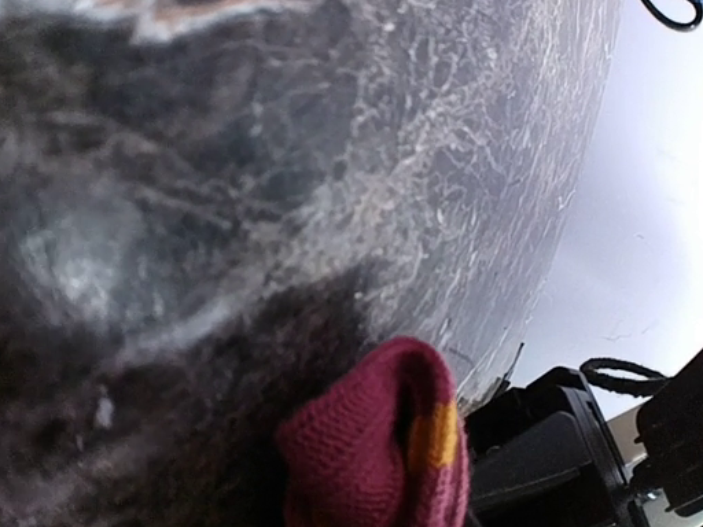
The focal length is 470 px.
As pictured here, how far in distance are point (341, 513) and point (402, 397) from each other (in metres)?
0.024

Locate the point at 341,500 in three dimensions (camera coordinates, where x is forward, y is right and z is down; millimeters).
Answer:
(64, -2, 35)

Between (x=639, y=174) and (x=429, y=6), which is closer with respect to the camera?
(x=429, y=6)

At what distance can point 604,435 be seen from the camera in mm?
132

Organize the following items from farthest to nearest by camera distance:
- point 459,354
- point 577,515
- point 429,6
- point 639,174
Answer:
point 639,174 > point 459,354 > point 577,515 > point 429,6

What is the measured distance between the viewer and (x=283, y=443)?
0.068 m

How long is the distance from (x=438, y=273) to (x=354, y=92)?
7.3cm

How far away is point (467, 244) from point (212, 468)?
102 millimetres

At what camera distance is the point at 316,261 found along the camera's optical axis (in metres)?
0.068

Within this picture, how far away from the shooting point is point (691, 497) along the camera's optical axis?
0.086m

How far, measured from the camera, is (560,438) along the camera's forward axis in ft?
0.400

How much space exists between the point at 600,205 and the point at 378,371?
23.81 inches

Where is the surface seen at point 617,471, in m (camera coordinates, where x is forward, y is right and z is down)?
(0.122, 0.083, 0.066)

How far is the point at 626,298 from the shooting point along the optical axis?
1.891 feet

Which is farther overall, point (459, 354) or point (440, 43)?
point (459, 354)

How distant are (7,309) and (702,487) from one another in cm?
13.4

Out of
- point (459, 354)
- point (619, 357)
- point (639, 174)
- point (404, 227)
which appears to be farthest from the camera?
point (619, 357)

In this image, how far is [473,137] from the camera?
0.108m

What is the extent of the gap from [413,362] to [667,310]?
0.637 metres

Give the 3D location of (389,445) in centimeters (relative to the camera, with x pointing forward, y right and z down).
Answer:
(7.2, 0.6, 2.9)

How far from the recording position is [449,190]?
10.7 cm

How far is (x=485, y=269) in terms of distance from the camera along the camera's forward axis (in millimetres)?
181

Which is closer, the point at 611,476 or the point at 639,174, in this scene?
the point at 611,476
